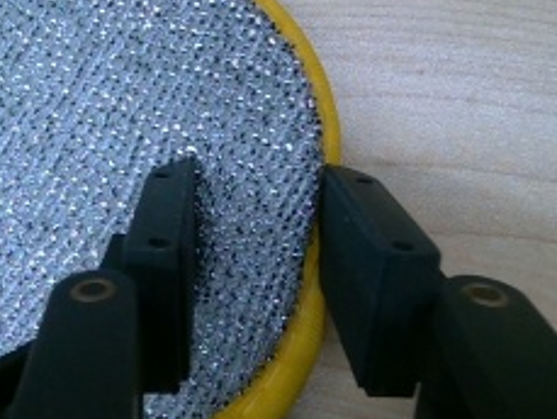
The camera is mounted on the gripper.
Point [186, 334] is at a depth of 7 cm.
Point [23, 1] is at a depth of 9 cm.
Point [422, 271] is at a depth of 7 cm.
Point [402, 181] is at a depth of 12 cm.
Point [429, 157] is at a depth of 12 cm.
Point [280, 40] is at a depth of 10 cm.
